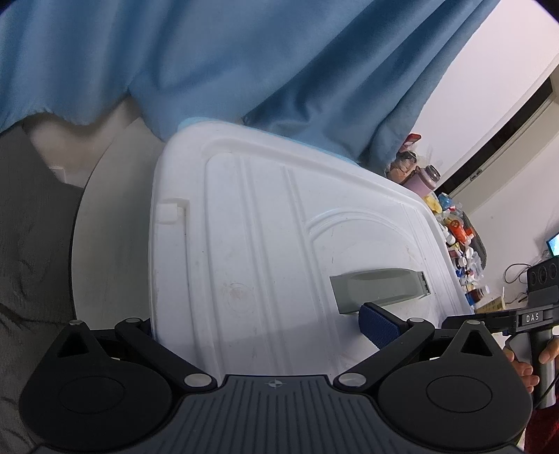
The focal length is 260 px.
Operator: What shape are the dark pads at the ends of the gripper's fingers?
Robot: Round, like cups
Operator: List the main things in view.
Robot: White package, black gripper fingers, blue fabric, colourful clutter, a hand
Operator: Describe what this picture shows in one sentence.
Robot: A black gripper is at a large, glossy white package with a grey patch on it, with blue fabric hanging behind and a cluster of colourful items off to the right.
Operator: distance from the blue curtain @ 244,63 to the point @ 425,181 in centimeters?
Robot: 64.2 cm
